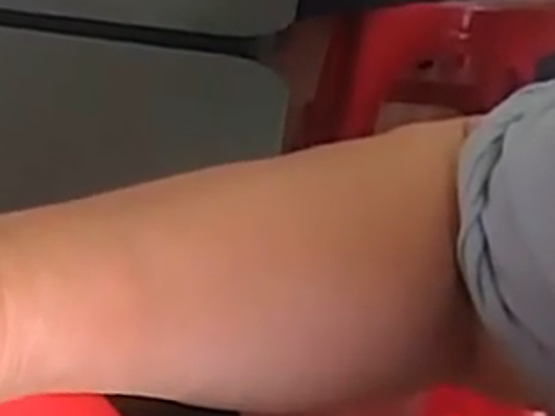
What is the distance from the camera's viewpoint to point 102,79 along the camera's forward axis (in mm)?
549

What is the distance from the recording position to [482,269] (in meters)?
0.344

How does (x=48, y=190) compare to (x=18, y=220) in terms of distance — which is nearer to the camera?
(x=18, y=220)

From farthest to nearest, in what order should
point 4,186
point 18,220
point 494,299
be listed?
point 4,186
point 494,299
point 18,220

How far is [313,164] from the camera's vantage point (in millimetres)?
372

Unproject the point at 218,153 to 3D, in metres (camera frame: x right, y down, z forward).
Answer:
(-0.033, -0.030, 0.592)

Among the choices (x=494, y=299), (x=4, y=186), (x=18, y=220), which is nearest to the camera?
(x=18, y=220)

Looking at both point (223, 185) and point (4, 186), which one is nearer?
point (223, 185)

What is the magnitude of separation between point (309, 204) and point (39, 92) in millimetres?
259

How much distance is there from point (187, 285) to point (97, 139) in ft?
1.046

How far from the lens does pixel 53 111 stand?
573 millimetres

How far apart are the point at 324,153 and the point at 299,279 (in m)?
0.074

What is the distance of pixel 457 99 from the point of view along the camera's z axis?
6.040ft

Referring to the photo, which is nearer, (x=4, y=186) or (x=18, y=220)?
(x=18, y=220)

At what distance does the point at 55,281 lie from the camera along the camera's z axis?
251 millimetres

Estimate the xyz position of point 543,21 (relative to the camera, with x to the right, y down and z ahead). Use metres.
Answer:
(0.321, -0.229, 1.358)

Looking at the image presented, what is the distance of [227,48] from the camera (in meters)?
0.527

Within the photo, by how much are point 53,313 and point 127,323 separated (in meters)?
0.028

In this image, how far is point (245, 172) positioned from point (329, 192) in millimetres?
29

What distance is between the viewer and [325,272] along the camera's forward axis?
12.69 inches

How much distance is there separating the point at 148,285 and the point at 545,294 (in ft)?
0.369

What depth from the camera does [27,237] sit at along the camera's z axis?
0.844 feet

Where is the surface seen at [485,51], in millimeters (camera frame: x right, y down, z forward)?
(252, -194, 1357)
